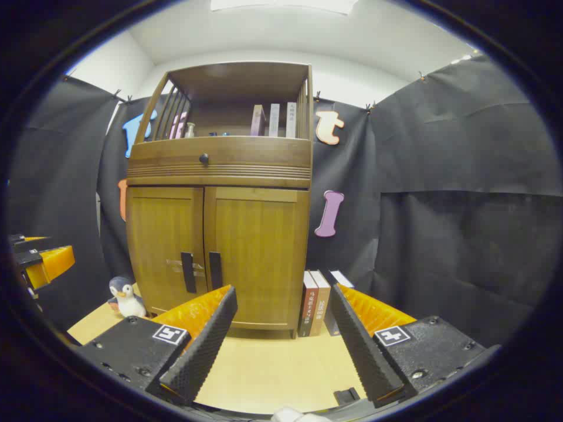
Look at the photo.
Distance of the shoe cabinet seen at [219, 234] from the lens? -> 0.37m.
How much is the distance from the spot at pixel [272, 177] to the shoe cabinet seen at [219, 234]? -> 0.17m.
Verify: the spot at pixel [200, 199] has smaller depth from the camera than the spot at pixel [369, 267]. -> Yes.
What's the as-the-crow-flies distance from the spot at pixel [406, 229] to the spot at pixel [206, 241]? -> 0.97m.
